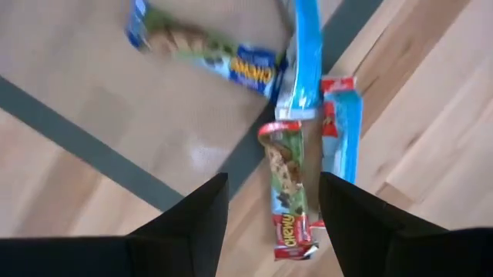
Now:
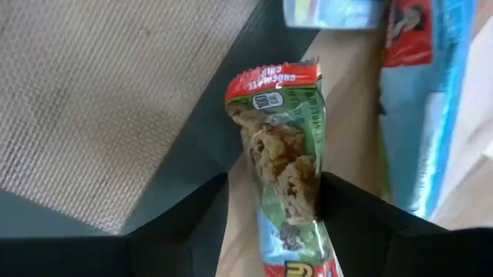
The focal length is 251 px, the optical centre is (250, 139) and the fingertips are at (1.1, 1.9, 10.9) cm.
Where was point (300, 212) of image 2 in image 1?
[288, 187]
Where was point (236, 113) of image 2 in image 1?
[262, 141]
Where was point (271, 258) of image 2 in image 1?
[276, 211]
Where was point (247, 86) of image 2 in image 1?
[268, 130]
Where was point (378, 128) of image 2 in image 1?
[318, 163]
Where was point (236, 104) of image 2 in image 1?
[262, 137]
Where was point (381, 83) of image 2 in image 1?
[320, 143]
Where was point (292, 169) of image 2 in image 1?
[285, 166]
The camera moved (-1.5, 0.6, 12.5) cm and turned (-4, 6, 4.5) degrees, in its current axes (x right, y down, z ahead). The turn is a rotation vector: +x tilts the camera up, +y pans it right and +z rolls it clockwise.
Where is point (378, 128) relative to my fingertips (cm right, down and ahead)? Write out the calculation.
Same point in image 1: (318, 163)
Lens distortion: small
With the camera's turn undone = (318, 163) rotated by (4, -6, -4.5) degrees = (291, 141)
Disparity in x = 291 - 378 = -87 px
Pixels from centre = 291 - 250 = 41 px
Depth = (focal length · move right - pixels from centre · move ahead) / disparity = (251 · (-1.5) - 41 · 12.5) / (-87) = (-376.5 - 512.5) / (-87) = -889 / (-87) = 10.2 cm
Right of the camera = (x - centre x) · depth / focal length = (378 - 250) · 10.2 / 251 = 5.2 cm
Down from the camera = (y - centre y) · depth / focal length = (128 - 139) · 10.2 / 251 = -0.4 cm
From the fingertips = (right, down, depth) - fingertips = (5.2, -0.4, 10.2) - (1.1, 1.9, 10.9) = (4.1, -2.3, -0.7) cm
Between the fingers? no
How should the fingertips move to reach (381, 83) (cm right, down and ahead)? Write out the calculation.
Same point in image 1: (320, 143)
Lens distortion: small
With the camera's turn undone = (320, 143) rotated by (4, -6, -4.5) degrees = (292, 121)
Disparity in x = 292 - 381 = -89 px
Pixels from centre = 292 - 250 = 42 px
Depth = (focal length · move right - pixels from centre · move ahead) / disparity = (251 · (-1.5) - 42 · 12.5) / (-89) = (-376.5 - 525) / (-89) = -901.5 / (-89) = 10.1 cm
Right of the camera = (x - centre x) · depth / focal length = (381 - 250) · 10.1 / 251 = 5.3 cm
Down from the camera = (y - centre y) · depth / focal length = (83 - 139) · 10.1 / 251 = -2.3 cm
From the fingertips = (right, down, depth) - fingertips = (5.3, -2.3, 10.1) - (1.1, 1.9, 10.9) = (4.2, -4.2, -0.8) cm
Between the fingers? no
